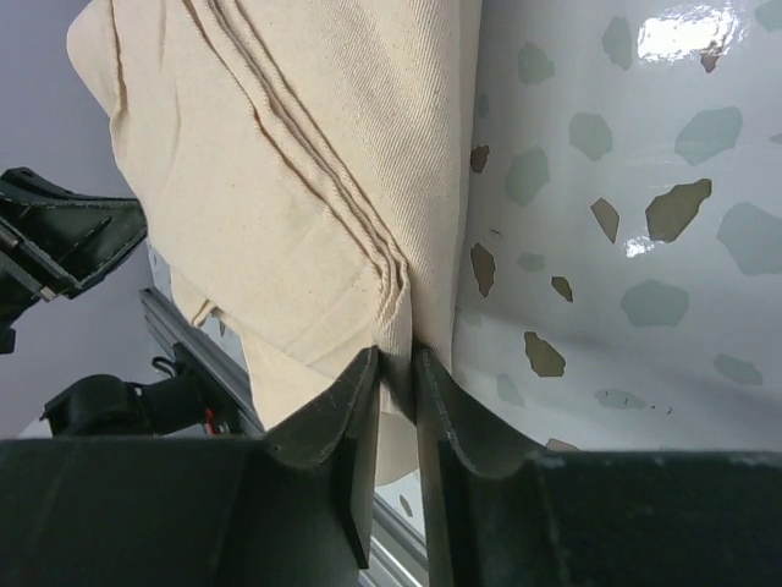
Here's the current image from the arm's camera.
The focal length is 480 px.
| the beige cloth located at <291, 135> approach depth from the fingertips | 70mm |
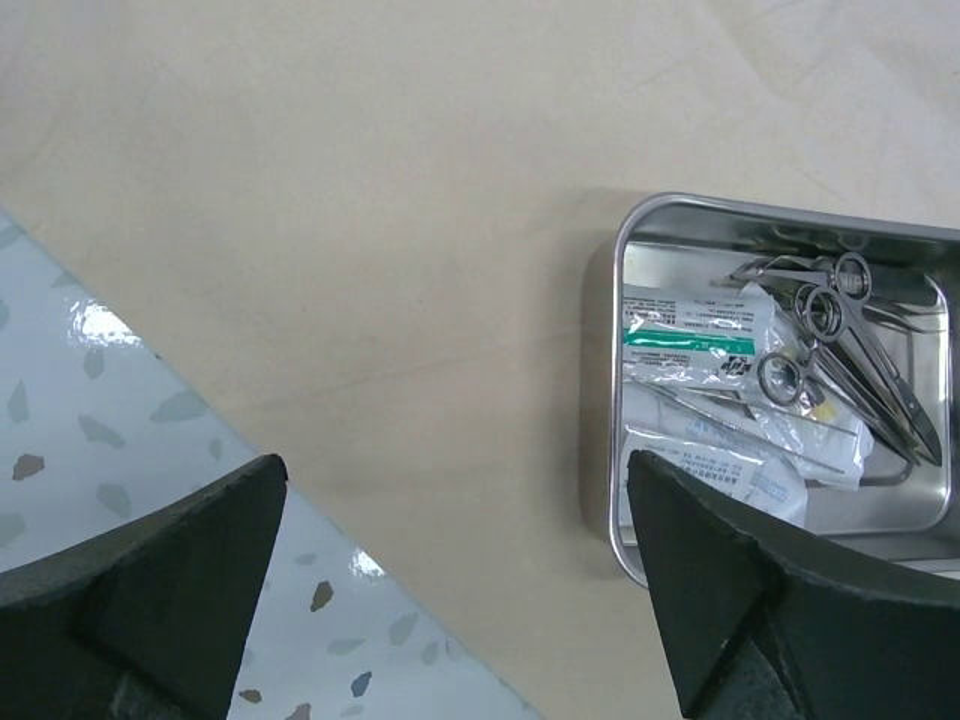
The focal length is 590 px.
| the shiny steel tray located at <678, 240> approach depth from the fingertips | 149mm |
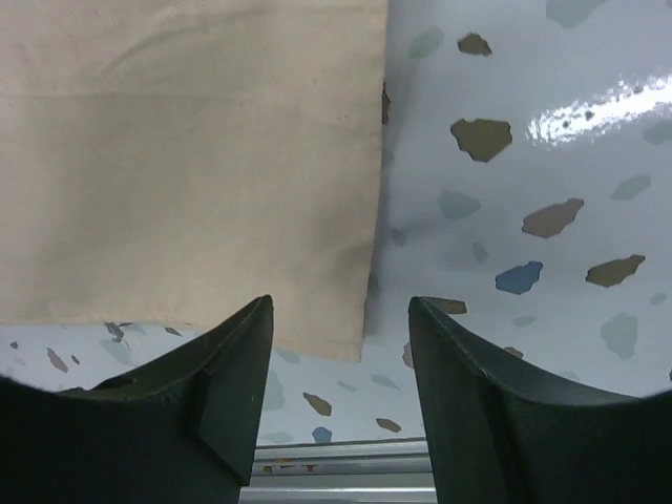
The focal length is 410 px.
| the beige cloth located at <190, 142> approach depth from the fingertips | 60mm |
